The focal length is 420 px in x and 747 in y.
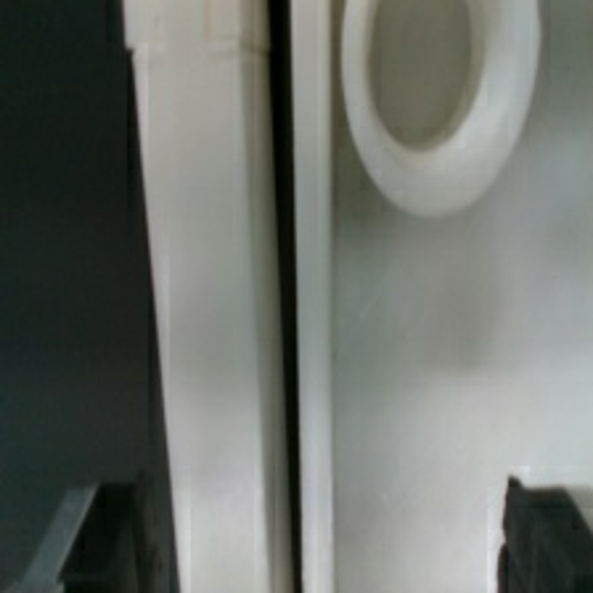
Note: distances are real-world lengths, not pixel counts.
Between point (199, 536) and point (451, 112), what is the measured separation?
79mm

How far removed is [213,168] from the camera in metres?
0.083

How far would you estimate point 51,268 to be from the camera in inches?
4.58

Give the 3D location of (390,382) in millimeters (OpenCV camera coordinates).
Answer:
(23, 13, 109)

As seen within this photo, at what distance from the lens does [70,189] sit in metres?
0.112

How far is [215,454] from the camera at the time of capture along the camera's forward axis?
9.1 centimetres

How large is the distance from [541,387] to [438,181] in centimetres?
4.9

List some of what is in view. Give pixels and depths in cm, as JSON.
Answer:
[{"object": "slab", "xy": [424, 345], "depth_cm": 10.7}]

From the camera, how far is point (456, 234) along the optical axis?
0.102 metres

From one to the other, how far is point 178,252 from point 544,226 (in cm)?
8.4

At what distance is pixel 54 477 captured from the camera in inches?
4.98

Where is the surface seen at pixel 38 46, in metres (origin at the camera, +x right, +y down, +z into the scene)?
(-0.068, -0.036, 0.108)

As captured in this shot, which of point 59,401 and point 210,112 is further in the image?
point 59,401

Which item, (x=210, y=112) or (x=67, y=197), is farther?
(x=67, y=197)

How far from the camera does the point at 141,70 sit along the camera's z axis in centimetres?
8.2

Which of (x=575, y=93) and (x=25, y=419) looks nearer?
(x=575, y=93)

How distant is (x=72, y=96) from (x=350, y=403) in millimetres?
85

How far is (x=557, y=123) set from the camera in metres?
0.096
